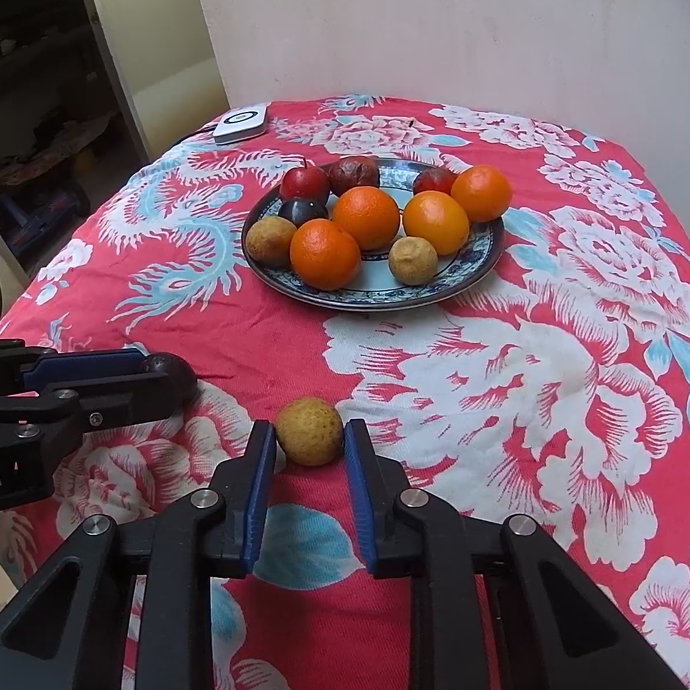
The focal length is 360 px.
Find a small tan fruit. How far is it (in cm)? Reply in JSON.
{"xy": [309, 431], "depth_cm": 11.4}
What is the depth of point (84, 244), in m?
0.27
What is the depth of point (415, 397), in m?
0.14
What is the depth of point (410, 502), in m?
0.08
